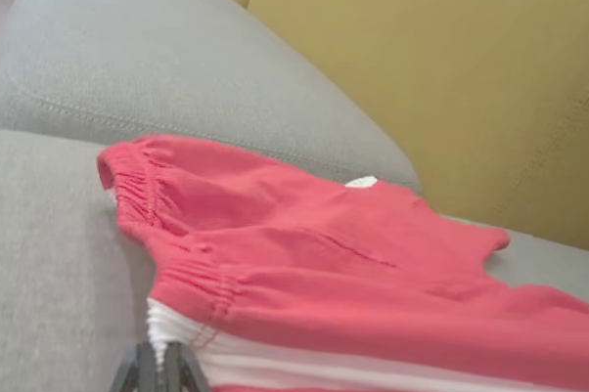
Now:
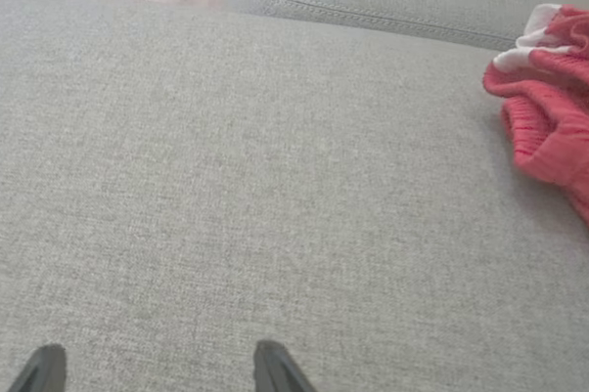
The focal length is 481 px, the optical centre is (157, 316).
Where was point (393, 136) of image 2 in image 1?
[88, 320]
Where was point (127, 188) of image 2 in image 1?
out of view
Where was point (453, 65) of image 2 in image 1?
hidden
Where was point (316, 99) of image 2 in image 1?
[2, 268]
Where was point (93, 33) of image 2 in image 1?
out of view
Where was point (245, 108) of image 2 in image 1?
out of view
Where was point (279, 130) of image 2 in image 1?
out of view
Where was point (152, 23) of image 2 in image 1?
out of view
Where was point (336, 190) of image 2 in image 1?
out of view
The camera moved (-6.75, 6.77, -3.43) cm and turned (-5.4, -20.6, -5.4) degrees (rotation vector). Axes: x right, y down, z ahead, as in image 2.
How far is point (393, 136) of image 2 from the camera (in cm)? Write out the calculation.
In image 1: (88, 320)
Lens distortion: small
Without the rotation = (88, 320) rotated by (5.4, 20.6, 5.4) degrees = (265, 276)
Shift in y = 276 - 136 = 140 px
Pixels from centre = 276 - 316 = -40 px
Depth = (focal length * move down - pixels from centre * move ahead) / shift = (481 * 6.77 - (-40) * (-3.43)) / 140 = (3256.37 - 137.2) / 140 = 3119.17 / 140 = 22.3 cm
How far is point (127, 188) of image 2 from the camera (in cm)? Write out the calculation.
In image 1: out of view, so can't triangulate
Depth by eye: about 18.9 cm
